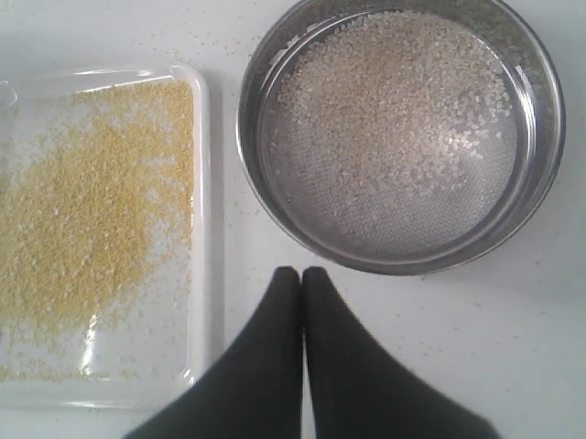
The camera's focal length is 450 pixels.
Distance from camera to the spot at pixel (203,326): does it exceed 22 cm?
Yes.

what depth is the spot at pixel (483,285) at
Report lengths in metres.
About 0.310 m.

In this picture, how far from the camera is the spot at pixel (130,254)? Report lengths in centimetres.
The spot at pixel (130,254) sits about 33.0 cm away.

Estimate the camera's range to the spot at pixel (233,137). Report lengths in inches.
13.5 in from the camera.

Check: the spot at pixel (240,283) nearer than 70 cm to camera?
Yes.

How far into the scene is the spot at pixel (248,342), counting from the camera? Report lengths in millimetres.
The camera is 87 mm from the spot at pixel (248,342).

